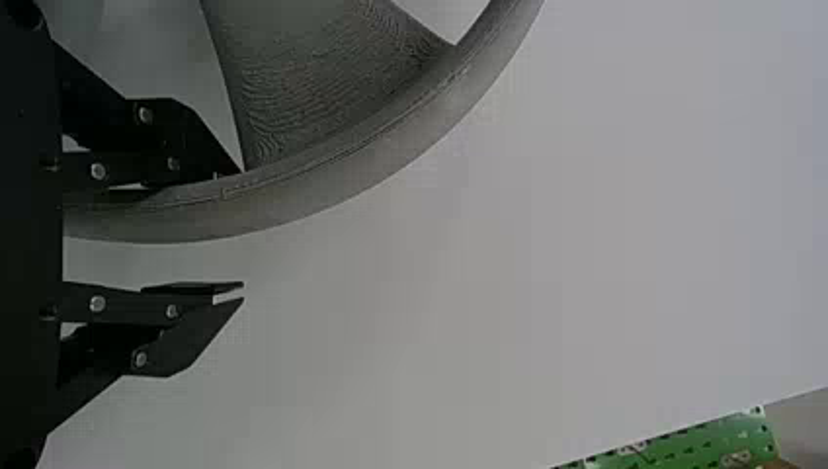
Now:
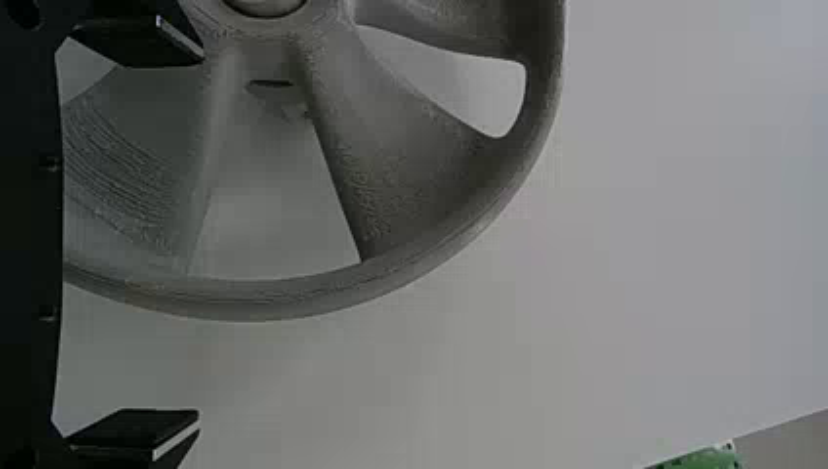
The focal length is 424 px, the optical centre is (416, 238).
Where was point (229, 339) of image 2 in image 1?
[167, 282]
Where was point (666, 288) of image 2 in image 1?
[699, 219]
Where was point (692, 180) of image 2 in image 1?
[737, 83]
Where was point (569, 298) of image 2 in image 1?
[575, 231]
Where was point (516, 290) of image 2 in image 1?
[510, 222]
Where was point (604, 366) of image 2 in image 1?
[618, 314]
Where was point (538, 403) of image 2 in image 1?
[535, 357]
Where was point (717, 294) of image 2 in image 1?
[764, 225]
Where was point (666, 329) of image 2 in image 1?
[698, 269]
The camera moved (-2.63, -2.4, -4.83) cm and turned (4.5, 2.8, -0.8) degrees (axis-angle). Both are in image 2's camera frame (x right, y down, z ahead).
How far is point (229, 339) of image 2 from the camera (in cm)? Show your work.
Match in image 1: (167, 282)
Lens distortion: small
Without the rotation = (167, 282) rotated by (-4.5, -2.8, 0.8) degrees = (134, 314)
Parallax in x = 134 - 229 = -95 px
Pixels from centre = 134 - 416 = -282 px
Depth = (focal length * move right - pixels from centre * move ahead) / parallax = (424 * (-2.63) - (-282) * (-4.83)) / (-95) = (-1115.12 - 1362.06) / (-95) = -2477.18 / (-95) = 26.1 cm
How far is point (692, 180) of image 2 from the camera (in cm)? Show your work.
Match in image 1: (737, 83)
Lens distortion: small
Without the rotation = (737, 83) rotated by (-4.5, -2.8, 0.8) degrees = (700, 128)
Parallax in y = 128 - 180 = -52 px
Pixels from centre = 128 - 238 = -110 px
Depth = (focal length * move down - pixels from centre * move ahead) / parallax = (424 * (-2.4) - (-110) * (-4.83)) / (-52) = (-1017.6 - 531.3) / (-52) = -1548.9 / (-52) = 29.8 cm
